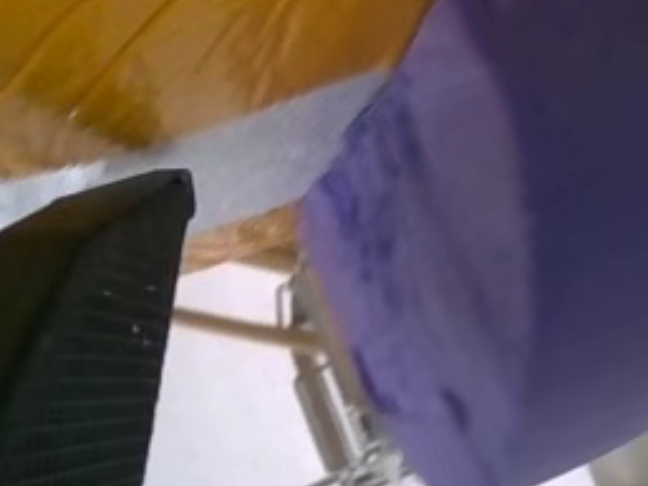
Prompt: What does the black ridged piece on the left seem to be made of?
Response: It seems to be made of plastic or rubber.

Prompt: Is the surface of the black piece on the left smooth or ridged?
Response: It is ridged, with thin lines running across it.

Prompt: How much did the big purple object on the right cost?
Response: The photo doesn't show what it cost, so I can't tell.

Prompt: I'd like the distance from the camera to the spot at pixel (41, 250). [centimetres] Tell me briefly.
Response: About 7.8 cm.

